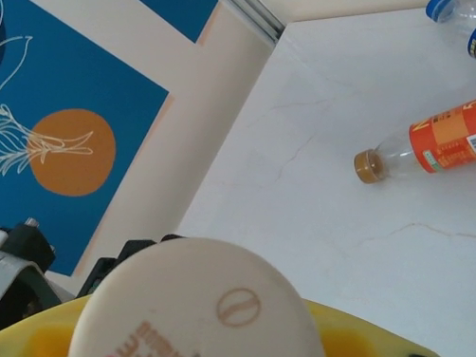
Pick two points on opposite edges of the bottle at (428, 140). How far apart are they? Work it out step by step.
Actual size ~ 5.5 cm
Edge pixels: (423, 121), (437, 171)
Size in pixels = sqrt((437 - 423)**2 + (171 - 121)**2) = 52 px
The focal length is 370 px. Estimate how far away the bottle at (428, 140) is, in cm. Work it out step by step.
Distance = focal length * actual size / size in pixels = 370 * 5.5 / 52 = 39.1 cm
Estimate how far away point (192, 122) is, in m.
0.772
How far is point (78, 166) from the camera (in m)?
0.681
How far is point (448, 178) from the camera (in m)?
0.404
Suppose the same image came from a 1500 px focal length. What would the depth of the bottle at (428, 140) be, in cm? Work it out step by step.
Distance = focal length * actual size / size in pixels = 1500 * 5.5 / 52 = 158.7 cm
